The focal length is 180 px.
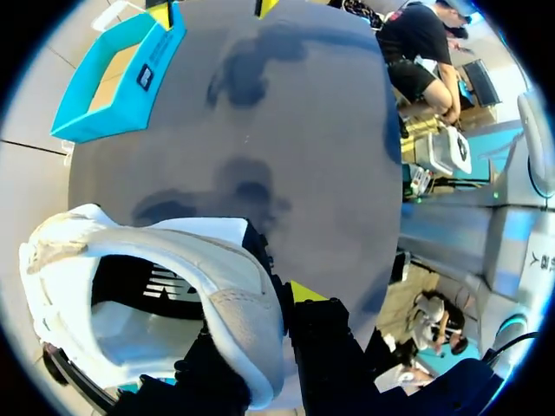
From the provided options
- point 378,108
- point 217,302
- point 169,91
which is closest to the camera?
point 217,302

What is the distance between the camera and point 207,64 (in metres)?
0.317

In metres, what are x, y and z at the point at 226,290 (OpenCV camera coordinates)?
(-0.020, 0.031, 0.067)

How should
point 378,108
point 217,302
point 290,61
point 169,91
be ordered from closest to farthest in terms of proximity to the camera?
point 217,302
point 169,91
point 290,61
point 378,108

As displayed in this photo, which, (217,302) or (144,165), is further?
(144,165)

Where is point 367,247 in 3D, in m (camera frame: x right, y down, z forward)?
(0.220, 0.085, 0.399)

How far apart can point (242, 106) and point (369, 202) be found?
1.177 ft

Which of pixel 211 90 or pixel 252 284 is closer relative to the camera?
pixel 252 284

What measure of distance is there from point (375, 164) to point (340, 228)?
183 millimetres

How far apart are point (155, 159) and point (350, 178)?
43.0 centimetres

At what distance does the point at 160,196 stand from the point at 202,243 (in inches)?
12.45

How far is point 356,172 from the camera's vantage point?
1.254 feet

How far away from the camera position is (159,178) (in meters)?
0.325

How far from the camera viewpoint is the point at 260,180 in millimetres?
355

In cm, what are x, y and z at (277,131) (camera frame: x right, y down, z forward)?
(0.2, -16.7, 35.3)

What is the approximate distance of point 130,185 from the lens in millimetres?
314

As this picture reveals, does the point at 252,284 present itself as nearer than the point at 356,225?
Yes

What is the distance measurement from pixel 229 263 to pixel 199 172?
0.304m

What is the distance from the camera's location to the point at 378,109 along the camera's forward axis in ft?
1.253

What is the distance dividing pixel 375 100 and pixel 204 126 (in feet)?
1.462

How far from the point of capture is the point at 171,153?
32.5 cm

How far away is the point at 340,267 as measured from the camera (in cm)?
39.2

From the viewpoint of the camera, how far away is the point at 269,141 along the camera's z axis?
35.2 centimetres
